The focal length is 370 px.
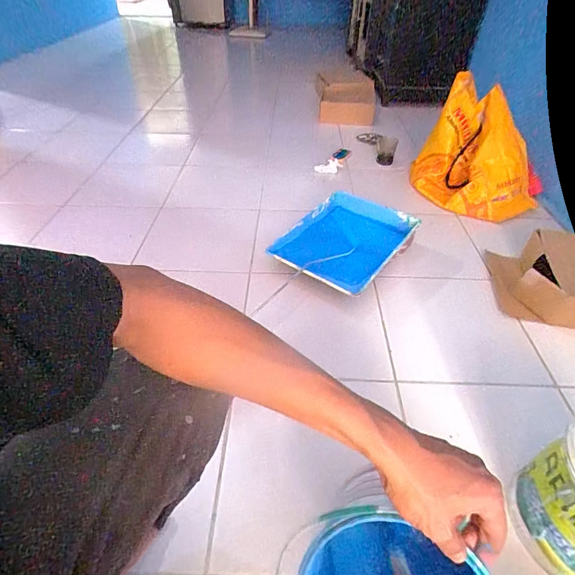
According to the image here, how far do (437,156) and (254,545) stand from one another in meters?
1.118

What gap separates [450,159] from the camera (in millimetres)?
1140

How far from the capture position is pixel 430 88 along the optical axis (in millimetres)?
1520

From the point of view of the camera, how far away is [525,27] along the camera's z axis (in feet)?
3.340

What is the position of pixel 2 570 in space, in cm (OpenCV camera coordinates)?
(-20.9, 20.8, 27.4)

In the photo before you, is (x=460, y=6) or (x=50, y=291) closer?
(x=50, y=291)

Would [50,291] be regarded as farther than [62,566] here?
No

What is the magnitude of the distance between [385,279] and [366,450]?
2.180 ft

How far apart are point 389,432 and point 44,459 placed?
0.266m

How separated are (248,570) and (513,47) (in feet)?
4.483

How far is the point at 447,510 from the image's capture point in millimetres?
274

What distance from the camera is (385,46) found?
138.7 cm

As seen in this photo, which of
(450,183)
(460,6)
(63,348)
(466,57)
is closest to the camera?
(63,348)

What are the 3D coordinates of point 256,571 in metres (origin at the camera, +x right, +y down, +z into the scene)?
(-0.041, 0.374, 0.493)

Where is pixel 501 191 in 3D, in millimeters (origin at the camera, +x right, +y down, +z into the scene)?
(620, -277, 1081)

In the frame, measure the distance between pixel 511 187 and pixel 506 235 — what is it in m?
0.140

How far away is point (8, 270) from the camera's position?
22.6 cm

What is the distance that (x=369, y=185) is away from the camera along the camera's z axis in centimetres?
124.1

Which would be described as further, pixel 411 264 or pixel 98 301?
pixel 411 264

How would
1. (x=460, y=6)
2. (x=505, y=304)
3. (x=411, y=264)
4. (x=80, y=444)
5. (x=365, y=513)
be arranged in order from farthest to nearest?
(x=460, y=6) → (x=411, y=264) → (x=505, y=304) → (x=365, y=513) → (x=80, y=444)

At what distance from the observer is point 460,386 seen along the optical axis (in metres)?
0.701

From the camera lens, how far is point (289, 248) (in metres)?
0.930

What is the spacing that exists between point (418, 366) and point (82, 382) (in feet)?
2.562
